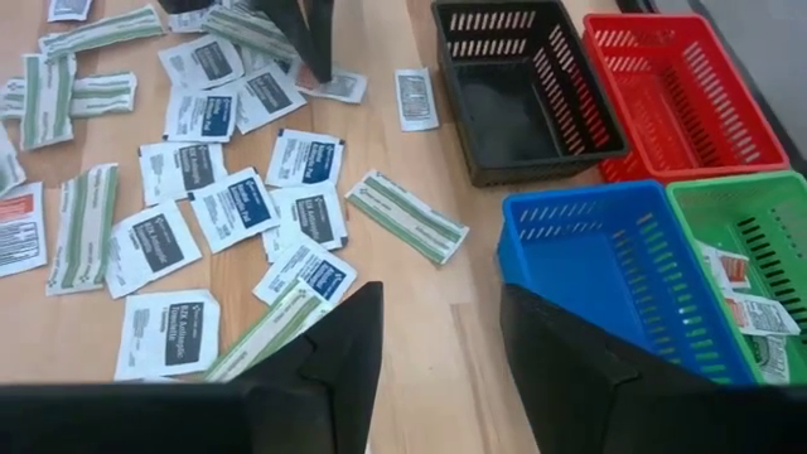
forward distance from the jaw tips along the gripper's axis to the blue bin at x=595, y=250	18.3 centimetres
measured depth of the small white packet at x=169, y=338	24.7 centimetres
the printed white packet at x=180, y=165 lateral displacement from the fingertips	left 17.1 centimetres
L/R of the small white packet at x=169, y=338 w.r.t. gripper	left
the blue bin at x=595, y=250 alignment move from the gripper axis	right 13.3 centimetres / down 6.6 centimetres
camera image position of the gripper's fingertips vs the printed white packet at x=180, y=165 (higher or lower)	lower
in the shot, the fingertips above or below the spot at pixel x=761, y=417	above
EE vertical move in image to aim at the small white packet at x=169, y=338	down
